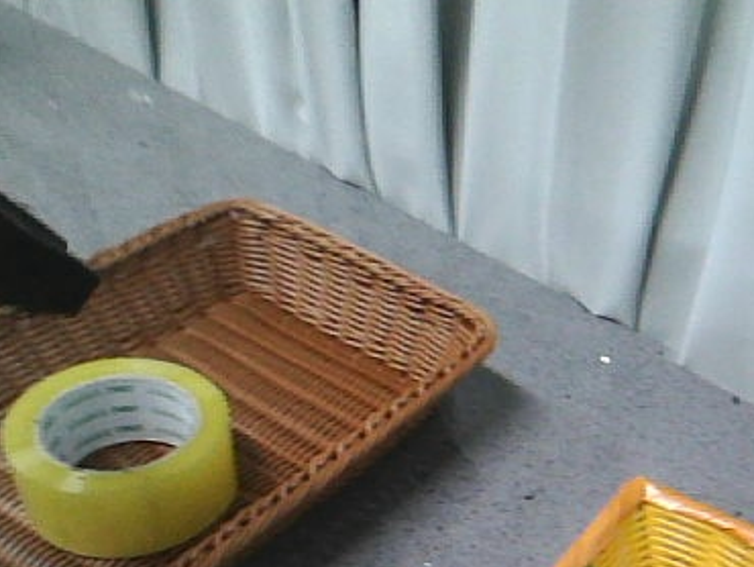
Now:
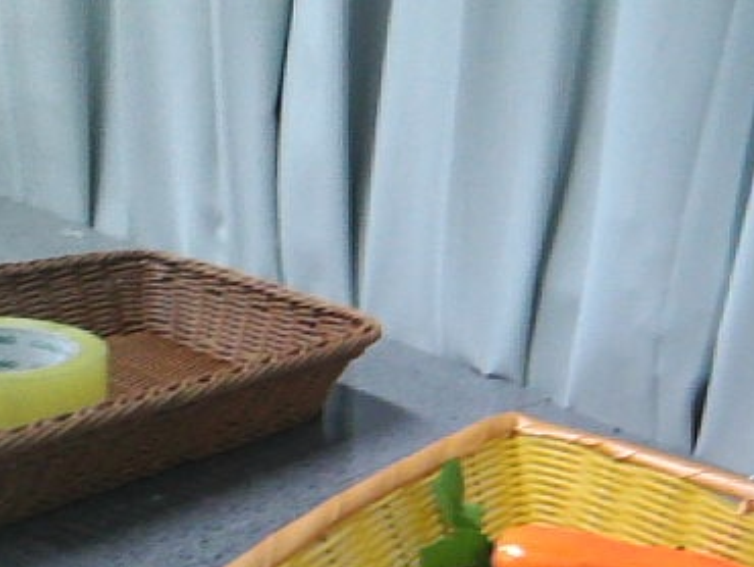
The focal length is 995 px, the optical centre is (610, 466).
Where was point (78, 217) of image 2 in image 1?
[142, 65]
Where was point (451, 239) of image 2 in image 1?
[561, 178]
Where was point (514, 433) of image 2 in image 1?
[644, 504]
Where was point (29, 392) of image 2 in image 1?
[165, 494]
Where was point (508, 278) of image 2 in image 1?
[623, 225]
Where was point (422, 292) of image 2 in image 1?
[527, 221]
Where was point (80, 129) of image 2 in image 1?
out of view
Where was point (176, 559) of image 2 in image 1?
out of view
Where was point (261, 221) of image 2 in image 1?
[347, 115]
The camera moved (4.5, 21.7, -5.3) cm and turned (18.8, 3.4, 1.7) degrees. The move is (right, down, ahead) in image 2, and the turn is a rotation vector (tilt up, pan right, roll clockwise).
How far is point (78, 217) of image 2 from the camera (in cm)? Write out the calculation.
Match in image 1: (142, 65)
Lens distortion: small
With the camera's turn undone = (142, 65) rotated by (-18.8, -3.4, -1.7) degrees = (97, 419)
Disparity in y = 419 - 217 = 202 px
Pixels from centre = 419 - 466 = -47 px
Depth = (focal length * move down - pixels from centre * move ahead) / disparity = (995 * 21.7 - (-47) * (-5.3)) / 202 = (21591.5 - 249.1) / 202 = 21342.4 / 202 = 105.7 cm
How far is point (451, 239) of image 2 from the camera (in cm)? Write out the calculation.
Match in image 1: (561, 178)
Lens distortion: small
With the camera's turn undone = (561, 178) rotated by (-18.8, -3.4, -1.7) degrees = (501, 514)
Disparity in y = 514 - 239 = 275 px
Pixels from centre = 514 - 466 = 48 px
Depth = (focal length * move down - pixels from centre * move ahead) / disparity = (995 * 21.7 - 48 * (-5.3)) / 275 = (21591.5 - (-254.4)) / 275 = 21845.9 / 275 = 79.4 cm
